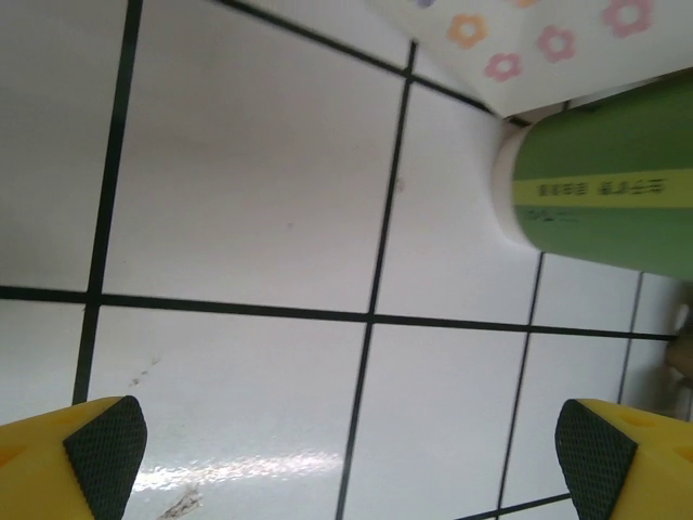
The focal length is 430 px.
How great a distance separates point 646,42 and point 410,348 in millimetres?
134

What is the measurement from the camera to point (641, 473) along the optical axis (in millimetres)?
69

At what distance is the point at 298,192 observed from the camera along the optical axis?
0.156 m

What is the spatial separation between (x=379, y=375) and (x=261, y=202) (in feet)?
0.287

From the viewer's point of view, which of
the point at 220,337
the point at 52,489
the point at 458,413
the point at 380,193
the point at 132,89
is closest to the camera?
the point at 52,489

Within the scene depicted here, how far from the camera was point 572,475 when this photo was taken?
0.091 metres

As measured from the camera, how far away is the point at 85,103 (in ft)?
0.401

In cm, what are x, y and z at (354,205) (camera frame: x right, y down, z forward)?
(0.4, -2.2, 16.7)

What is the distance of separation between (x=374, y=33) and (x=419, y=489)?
0.651 feet

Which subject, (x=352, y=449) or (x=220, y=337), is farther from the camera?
(x=352, y=449)

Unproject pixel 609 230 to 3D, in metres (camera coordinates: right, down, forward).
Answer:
(0.095, -0.012, 0.153)

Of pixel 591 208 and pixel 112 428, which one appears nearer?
pixel 112 428

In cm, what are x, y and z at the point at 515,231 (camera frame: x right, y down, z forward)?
(8.0, -1.5, 19.9)

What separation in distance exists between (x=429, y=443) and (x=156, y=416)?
0.122 m

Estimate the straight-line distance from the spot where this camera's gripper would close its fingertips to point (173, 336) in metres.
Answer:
0.075

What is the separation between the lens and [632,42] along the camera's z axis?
0.127 metres

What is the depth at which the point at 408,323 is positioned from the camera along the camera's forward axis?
18.6cm

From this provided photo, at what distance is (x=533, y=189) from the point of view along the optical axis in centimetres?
17.7

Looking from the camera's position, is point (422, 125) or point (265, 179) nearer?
point (265, 179)

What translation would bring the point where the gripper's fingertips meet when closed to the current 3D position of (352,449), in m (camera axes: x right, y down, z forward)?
(0.002, 0.044, 0.085)

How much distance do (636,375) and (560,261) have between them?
11.7 centimetres

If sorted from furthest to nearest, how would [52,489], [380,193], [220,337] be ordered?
[380,193], [220,337], [52,489]

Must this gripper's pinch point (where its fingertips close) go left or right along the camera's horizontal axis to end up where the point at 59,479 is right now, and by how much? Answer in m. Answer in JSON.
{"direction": "left", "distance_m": 0.048}

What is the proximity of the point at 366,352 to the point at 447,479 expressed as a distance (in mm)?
85

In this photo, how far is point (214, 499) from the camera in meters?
0.152

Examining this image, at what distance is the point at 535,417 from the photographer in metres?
0.234

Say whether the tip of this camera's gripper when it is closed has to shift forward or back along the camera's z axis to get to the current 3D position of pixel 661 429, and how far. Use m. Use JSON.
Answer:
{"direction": "back", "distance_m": 0.019}
